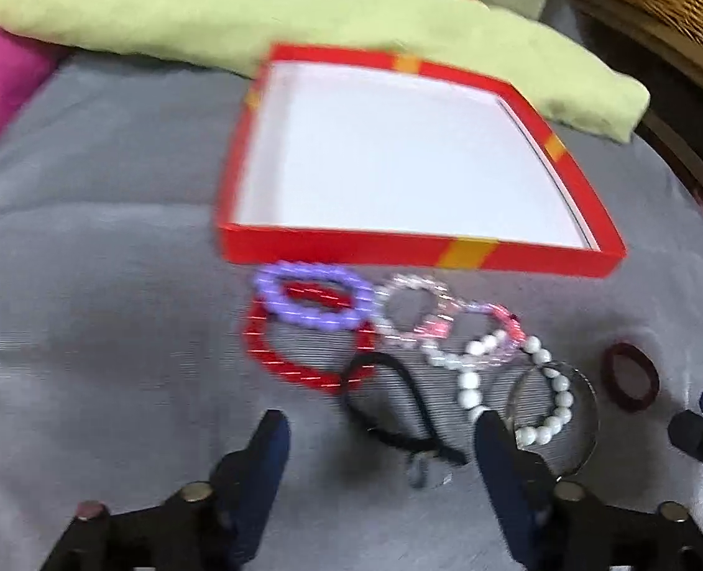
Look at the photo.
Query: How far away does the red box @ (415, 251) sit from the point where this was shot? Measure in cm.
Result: ~21.3 cm
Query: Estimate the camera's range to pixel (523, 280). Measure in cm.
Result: ~22.8 cm
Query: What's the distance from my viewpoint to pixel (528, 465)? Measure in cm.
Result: ~7.8 cm
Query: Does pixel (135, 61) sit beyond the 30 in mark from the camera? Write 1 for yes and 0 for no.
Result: 0
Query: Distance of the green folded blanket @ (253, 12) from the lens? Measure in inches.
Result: ~11.7 in
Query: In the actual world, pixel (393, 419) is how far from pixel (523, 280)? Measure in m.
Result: ~0.129 m
